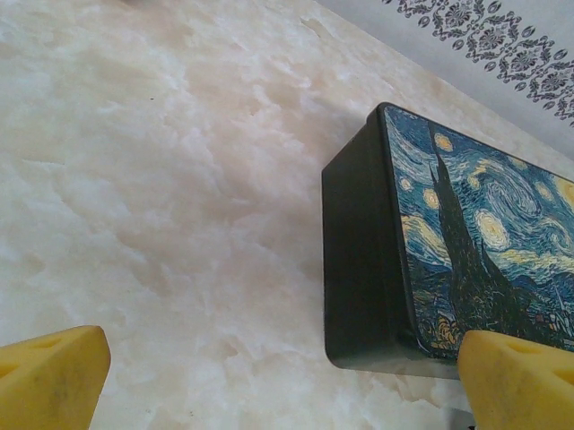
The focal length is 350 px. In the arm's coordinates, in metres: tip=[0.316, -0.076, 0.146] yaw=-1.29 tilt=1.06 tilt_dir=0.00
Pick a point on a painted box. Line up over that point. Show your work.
Painted box: pixel (466, 233)
Spot straight below the gripper: (176, 386)
Gap right in the image ≈ 0.154 m
Gap up in the image ≈ 0.091 m
Image right, in the arm's axes = (cos(yaw), sin(yaw)) = (cos(-1.29), sin(-1.29)) = (0.277, -0.961)
Image up, in the arm's axes = (-sin(yaw), cos(yaw)) = (0.961, 0.277)
Move = gap right · image right + gap up · image up = 0.154 · (0.277, -0.961) + 0.091 · (0.961, 0.277) = (0.130, -0.123) m
Goal = tip + move = (0.316, -0.076) + (0.130, -0.123) = (0.446, -0.199) m
Distance to move = √(0.130² + (-0.123)²) = 0.179 m
Already lined up (within 0.02 m)? 0.179 ≥ 0.02, so no
